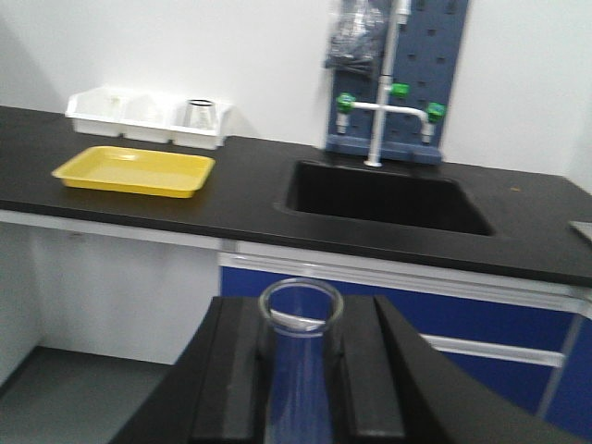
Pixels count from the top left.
<question>From this vantage point, how far off is the tray at [130, 170]?</question>
<answer>120 centimetres.</answer>
<question>How far is the bench at [230, 199] from where the picture was taken?</question>
<answer>110 centimetres.</answer>
<question>Camera distance of point [27, 62]?</question>
<answer>159 centimetres.</answer>
<question>What's the distance from my viewpoint to point [267, 178]?</question>
<answer>126 centimetres.</answer>
<question>What depth does the camera see point [557, 123] at?</question>
<answer>155 centimetres.</answer>
<question>Can you tell if point [203, 201] is more than 190 centimetres away from the camera? Reply YES or NO.</question>
<answer>NO.</answer>
